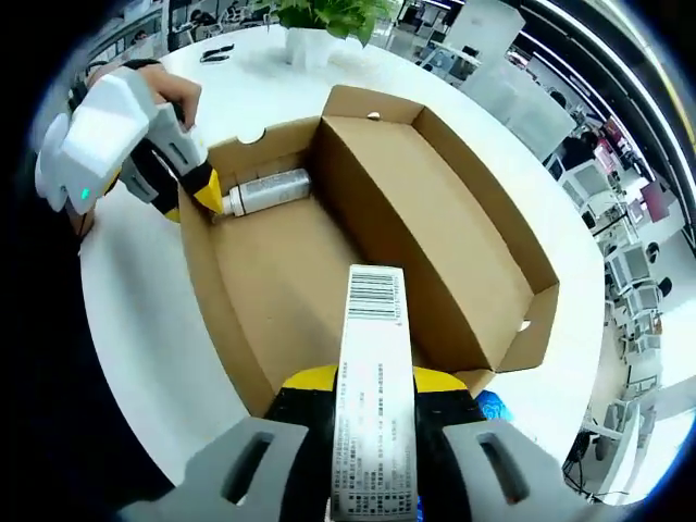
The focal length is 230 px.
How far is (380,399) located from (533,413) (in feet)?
1.171

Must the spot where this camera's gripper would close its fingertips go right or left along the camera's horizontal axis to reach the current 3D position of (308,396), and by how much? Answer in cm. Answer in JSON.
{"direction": "left", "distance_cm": 3.2}

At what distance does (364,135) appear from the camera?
21.5 centimetres

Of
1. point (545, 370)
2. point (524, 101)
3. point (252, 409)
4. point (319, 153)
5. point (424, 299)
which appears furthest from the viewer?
point (524, 101)

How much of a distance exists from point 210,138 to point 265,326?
0.316 meters

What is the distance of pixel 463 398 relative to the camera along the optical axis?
0.235 ft

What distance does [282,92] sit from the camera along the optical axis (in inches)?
13.90

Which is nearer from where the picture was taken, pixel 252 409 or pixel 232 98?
pixel 252 409

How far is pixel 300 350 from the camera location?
0.197 meters

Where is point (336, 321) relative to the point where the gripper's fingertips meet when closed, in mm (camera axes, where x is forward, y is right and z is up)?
(90, -38, 3)

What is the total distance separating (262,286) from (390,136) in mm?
220

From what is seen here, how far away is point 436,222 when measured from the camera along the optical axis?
19.3 cm

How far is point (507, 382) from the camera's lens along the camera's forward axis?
0.241 metres

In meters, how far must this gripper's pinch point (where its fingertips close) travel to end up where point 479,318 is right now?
0.088

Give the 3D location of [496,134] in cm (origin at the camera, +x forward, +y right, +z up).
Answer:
(55.0, 42.1, 42.5)

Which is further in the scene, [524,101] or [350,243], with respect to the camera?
[524,101]

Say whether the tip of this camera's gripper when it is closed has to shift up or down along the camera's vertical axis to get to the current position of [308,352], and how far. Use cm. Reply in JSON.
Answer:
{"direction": "down", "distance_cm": 2.4}

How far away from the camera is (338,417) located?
6.4 centimetres

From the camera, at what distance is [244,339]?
0.175m

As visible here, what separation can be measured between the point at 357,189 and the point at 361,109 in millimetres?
115

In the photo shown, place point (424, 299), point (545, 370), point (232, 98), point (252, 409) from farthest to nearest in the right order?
point (232, 98), point (545, 370), point (424, 299), point (252, 409)

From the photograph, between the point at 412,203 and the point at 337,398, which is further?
the point at 412,203

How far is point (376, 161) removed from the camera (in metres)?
0.199

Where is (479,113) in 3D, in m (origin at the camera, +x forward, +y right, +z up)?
(0.591, 0.399, 0.536)

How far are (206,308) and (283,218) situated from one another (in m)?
0.152

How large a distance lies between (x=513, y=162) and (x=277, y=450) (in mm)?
725

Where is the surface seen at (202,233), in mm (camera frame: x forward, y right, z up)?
(177, -154, 32)
